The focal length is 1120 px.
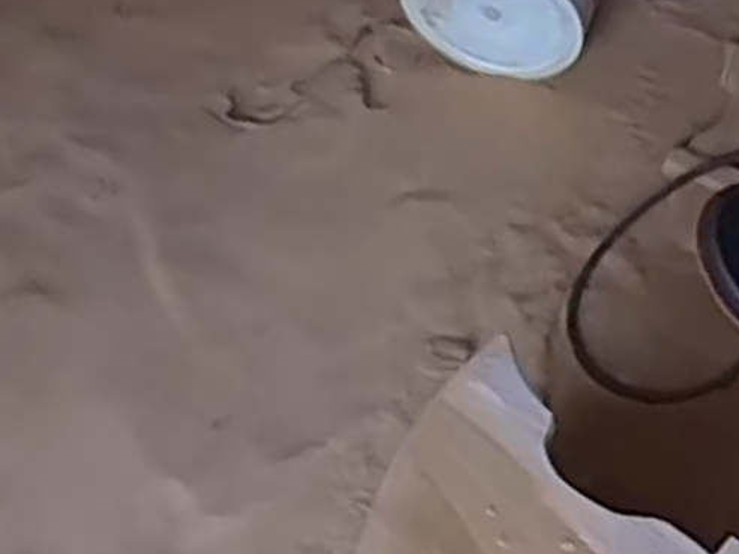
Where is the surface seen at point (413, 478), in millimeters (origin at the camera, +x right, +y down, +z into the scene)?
(22, 93, 539)

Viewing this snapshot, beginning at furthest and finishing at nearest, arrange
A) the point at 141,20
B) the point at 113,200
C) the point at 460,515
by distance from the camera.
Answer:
the point at 141,20, the point at 113,200, the point at 460,515

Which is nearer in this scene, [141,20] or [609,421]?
[609,421]

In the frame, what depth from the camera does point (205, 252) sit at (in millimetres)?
1021

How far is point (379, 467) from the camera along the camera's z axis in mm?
888

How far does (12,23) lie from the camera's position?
1.214m

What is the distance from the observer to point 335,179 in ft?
3.424

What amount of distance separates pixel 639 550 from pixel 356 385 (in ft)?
1.517

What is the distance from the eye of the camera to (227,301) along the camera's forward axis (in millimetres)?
993

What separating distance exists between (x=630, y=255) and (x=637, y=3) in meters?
0.305

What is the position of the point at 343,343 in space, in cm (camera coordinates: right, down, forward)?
(-2.0, 5.3, 95.4)

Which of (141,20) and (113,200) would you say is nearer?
(113,200)

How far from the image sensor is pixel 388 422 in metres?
0.903

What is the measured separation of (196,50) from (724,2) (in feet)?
1.790

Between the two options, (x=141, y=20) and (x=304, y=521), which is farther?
(x=141, y=20)

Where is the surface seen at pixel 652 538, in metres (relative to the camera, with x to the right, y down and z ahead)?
(0.122, 0.112, 0.486)

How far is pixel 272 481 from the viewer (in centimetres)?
88.9

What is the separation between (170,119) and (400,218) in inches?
10.48

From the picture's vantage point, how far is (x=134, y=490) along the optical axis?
35.49 inches

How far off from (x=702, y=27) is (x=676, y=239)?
0.267m

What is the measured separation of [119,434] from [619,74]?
0.557 m

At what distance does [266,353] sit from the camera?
95.9 centimetres

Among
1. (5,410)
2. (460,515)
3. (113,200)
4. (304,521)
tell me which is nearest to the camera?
(460,515)
